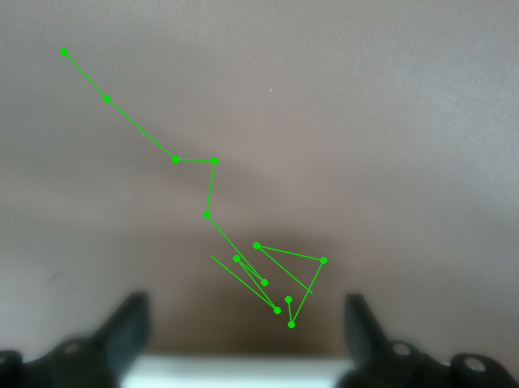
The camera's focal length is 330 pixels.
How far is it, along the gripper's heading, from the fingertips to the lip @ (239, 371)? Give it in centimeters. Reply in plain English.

16 cm.

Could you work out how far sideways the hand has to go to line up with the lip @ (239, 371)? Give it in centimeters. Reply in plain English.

2 cm left.

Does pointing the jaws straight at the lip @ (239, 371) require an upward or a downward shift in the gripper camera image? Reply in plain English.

Needs to go down.

